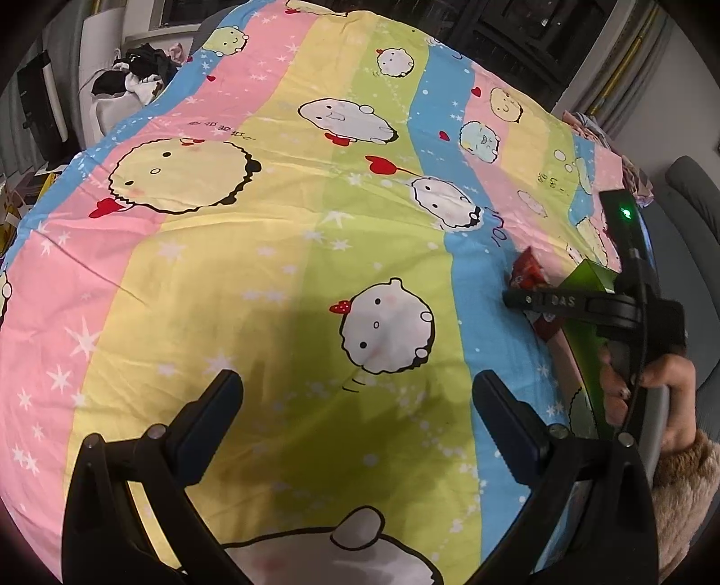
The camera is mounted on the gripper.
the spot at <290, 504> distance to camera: 9.7 centimeters.
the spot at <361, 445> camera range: 12.9 centimeters.
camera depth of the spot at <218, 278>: 15.8 centimeters.
